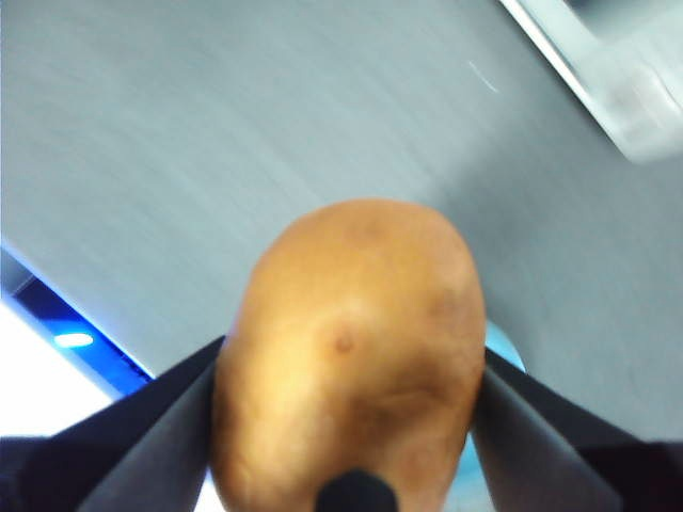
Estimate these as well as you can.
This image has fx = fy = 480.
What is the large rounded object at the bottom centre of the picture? A brownish-orange potato, or a toy one
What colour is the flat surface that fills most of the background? Grey
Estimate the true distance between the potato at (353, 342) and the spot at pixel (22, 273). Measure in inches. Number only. 13.1
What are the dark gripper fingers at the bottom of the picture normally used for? They are used to grasp and hold objects.
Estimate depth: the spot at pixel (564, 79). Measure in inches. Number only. 16.2
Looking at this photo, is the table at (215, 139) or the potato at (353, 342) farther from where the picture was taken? table
